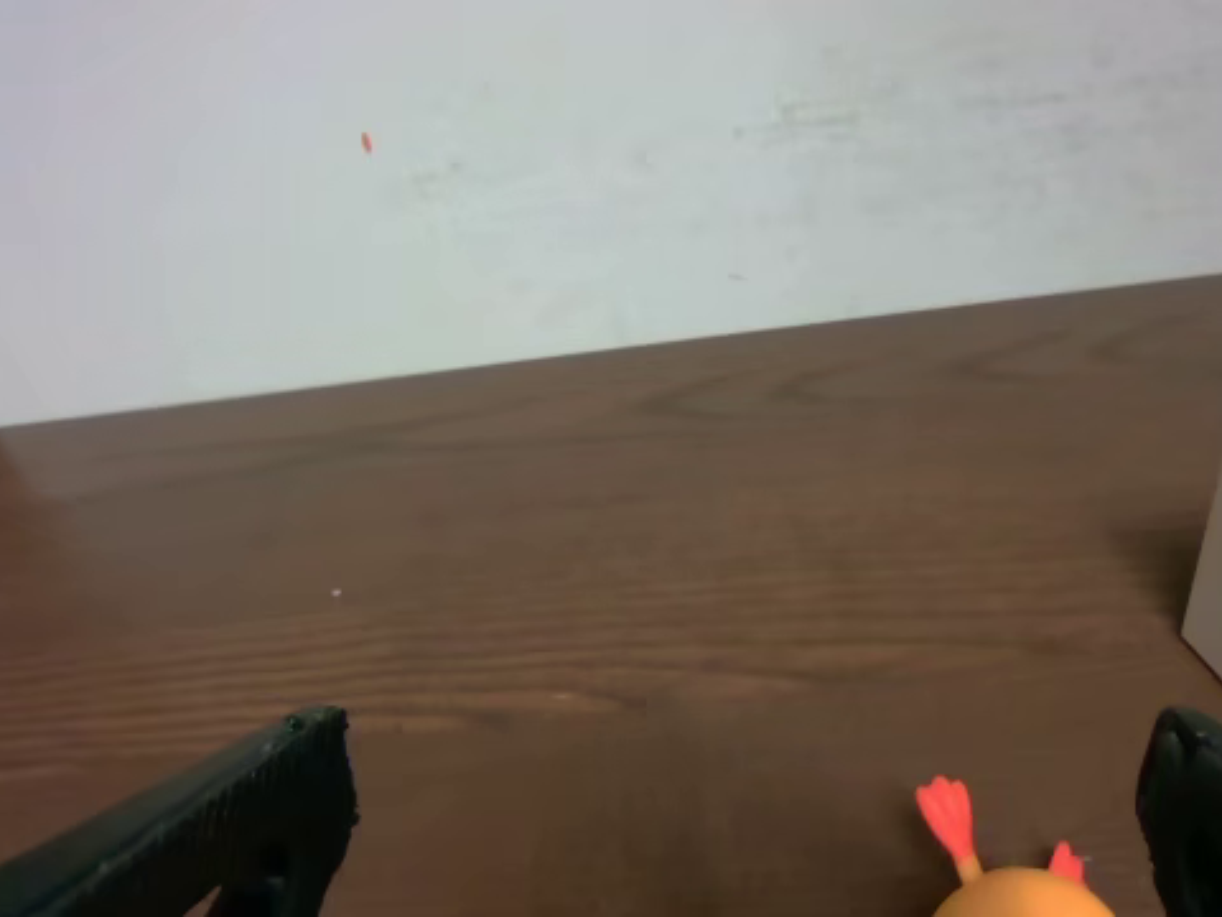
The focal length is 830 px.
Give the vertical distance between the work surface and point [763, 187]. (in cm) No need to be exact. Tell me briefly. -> Its height is 11cm.
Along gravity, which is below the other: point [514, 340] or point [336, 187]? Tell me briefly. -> It's point [514, 340].
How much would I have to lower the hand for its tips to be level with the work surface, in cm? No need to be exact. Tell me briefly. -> I'd estimate 17cm.
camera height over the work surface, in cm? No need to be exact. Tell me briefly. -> The camera is at 25cm.
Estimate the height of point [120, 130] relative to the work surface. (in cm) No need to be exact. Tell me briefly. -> It's 19cm up.
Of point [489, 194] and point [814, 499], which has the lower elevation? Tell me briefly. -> It's point [814, 499].
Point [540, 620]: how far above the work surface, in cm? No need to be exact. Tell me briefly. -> It's 0cm up.
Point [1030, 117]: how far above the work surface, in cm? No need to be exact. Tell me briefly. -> It's 13cm up.
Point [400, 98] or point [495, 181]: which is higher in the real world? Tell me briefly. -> It's point [400, 98].
